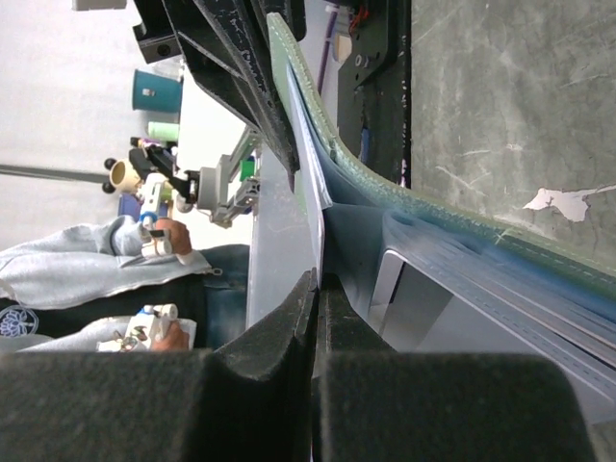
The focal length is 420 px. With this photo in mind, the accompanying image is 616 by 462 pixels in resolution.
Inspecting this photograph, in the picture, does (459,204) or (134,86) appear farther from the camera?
(134,86)

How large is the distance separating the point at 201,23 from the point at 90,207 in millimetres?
2750

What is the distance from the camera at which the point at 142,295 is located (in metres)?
1.075

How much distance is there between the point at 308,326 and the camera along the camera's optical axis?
9.4 cm

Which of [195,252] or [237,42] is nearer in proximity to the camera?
[237,42]

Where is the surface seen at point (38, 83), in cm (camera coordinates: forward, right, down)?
(256.6, -159.5, -87.6)

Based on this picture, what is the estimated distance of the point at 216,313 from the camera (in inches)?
42.29

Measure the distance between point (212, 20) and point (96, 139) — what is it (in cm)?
283.9

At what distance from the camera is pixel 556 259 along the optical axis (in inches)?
3.55

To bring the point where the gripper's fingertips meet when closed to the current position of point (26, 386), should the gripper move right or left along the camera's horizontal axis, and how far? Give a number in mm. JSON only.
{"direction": "left", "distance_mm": 26}

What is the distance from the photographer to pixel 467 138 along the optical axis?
244 millimetres

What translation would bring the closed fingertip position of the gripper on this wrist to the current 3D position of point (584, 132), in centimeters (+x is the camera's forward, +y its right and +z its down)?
(2.1, 11.4, -6.0)

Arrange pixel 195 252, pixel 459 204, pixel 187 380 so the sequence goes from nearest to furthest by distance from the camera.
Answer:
pixel 187 380 < pixel 459 204 < pixel 195 252

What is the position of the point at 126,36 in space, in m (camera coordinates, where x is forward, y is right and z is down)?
(2.692, -1.138, -1.228)

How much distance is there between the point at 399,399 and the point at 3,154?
10.106 ft

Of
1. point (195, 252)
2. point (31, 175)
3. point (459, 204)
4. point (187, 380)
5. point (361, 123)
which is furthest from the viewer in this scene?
point (31, 175)

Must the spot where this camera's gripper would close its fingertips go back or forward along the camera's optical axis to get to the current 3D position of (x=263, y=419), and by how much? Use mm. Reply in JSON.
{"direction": "back", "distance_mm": 98}

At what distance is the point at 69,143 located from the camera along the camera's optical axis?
2.607 metres

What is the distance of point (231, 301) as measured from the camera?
1.087 meters

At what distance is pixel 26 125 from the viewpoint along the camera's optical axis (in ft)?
8.365

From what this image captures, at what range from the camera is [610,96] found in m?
0.160

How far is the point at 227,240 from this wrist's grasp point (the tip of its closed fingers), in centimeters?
112.9

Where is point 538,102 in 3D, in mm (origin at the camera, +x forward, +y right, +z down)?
(195, 113, -63)

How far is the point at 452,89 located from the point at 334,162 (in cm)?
17.2

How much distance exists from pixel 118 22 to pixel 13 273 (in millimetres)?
2250

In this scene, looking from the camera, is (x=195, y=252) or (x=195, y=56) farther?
(x=195, y=252)

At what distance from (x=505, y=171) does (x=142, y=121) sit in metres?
2.821
